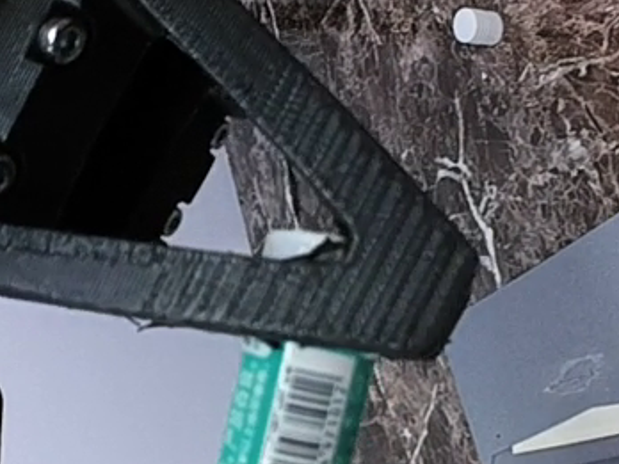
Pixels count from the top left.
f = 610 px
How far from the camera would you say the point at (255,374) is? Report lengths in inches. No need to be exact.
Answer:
3 in
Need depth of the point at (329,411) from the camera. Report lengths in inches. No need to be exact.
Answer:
3 in
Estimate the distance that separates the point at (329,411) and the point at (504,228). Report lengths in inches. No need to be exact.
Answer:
11 in
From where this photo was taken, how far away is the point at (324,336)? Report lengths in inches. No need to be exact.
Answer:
3 in
